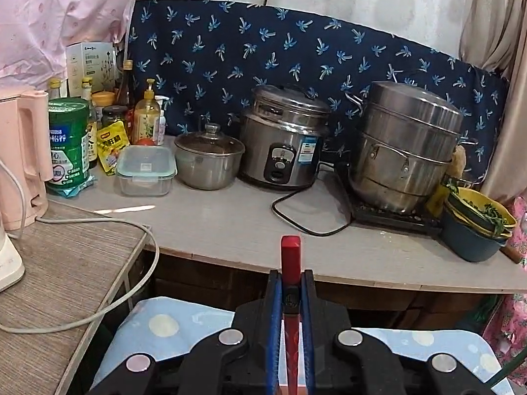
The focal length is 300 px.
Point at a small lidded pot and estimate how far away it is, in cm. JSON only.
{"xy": [206, 160], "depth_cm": 71.5}
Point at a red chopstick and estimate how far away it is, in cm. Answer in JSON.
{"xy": [290, 259], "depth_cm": 11.4}
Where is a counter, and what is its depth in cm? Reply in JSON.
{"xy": [241, 225], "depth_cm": 65.3}
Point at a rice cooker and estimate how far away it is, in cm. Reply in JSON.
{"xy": [285, 146], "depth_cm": 76.9}
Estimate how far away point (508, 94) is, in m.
0.913
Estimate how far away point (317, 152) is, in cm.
83.6
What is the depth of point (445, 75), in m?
0.953
